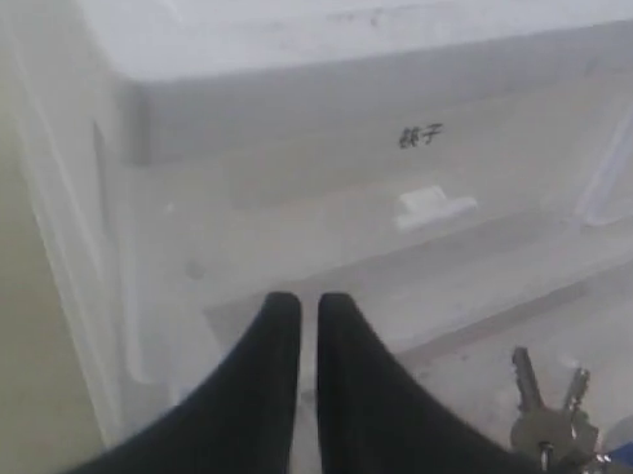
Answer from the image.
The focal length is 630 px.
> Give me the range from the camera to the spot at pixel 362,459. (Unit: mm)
63 mm.
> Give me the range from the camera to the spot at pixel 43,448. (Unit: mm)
301 mm.
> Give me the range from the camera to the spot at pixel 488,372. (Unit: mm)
376 mm.
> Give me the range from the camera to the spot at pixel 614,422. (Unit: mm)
361 mm.
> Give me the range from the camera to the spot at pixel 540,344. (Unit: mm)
397 mm.
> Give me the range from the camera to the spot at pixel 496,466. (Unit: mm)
59 mm.
